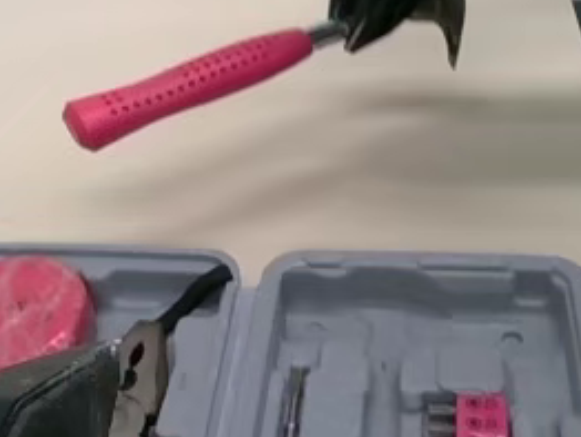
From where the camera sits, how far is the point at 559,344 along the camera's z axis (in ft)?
0.975

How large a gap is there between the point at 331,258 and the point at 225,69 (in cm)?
8.8

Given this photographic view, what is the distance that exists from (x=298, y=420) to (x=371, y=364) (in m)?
0.034

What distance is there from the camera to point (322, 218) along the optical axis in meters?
0.367

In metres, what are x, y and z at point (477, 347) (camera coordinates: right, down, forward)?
(0.064, 0.044, 0.289)

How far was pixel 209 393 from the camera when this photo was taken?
0.925 feet

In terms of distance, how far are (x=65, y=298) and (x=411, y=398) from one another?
130mm

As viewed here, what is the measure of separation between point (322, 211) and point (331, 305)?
61 millimetres

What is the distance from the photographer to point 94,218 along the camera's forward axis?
0.379m

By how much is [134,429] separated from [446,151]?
7.68 inches

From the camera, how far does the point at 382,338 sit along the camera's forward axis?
306 mm

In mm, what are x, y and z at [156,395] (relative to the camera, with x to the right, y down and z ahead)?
(-44, 59, 288)

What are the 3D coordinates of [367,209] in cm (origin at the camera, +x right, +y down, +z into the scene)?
(3.3, -0.3, 36.8)

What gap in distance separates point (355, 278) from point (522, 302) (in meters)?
0.061

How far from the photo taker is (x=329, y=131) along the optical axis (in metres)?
0.413

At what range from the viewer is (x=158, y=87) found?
0.343 metres

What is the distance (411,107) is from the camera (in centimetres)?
42.3

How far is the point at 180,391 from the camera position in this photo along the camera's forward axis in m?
0.287
